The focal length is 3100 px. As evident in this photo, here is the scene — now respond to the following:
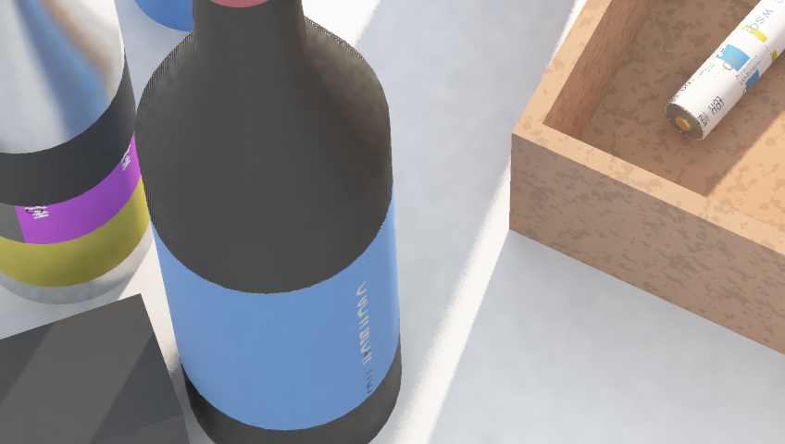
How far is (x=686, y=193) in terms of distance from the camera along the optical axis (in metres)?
1.030

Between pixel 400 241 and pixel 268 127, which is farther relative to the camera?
pixel 400 241

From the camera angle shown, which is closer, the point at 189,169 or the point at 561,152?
the point at 189,169

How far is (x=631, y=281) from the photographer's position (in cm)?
109.6

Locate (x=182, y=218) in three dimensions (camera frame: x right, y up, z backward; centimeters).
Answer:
(-6.1, 0.1, -90.6)

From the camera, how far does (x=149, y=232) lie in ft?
3.614

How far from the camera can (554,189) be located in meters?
1.062

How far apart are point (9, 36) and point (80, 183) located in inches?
3.23

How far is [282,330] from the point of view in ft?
3.150

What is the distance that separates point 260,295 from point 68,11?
11.1 cm

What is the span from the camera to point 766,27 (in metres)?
1.118

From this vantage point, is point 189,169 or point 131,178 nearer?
point 189,169

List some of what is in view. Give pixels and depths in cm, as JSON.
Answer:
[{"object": "battery", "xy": [729, 70], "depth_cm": 111.1}]

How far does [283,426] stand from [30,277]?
11.4 centimetres

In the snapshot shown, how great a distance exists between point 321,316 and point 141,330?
107mm

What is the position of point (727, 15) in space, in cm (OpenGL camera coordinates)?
(12.3, 7.6, -114.2)

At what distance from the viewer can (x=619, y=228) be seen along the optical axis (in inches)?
41.86

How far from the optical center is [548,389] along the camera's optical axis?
1.082m
